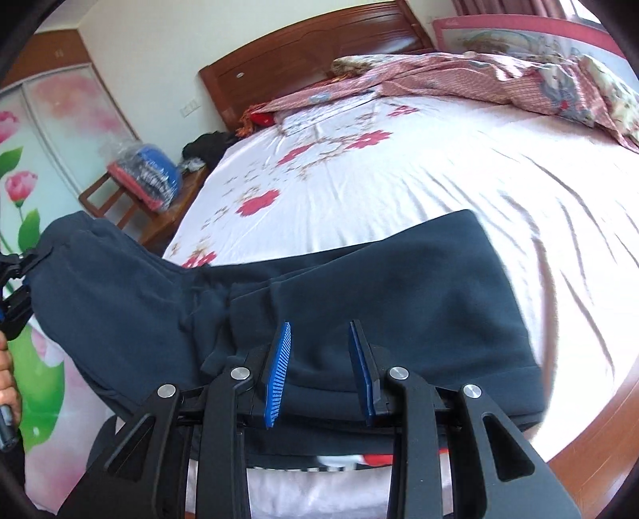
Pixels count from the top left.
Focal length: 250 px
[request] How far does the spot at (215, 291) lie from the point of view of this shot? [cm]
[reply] 30.7
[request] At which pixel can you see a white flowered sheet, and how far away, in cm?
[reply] (399, 168), 38.7cm
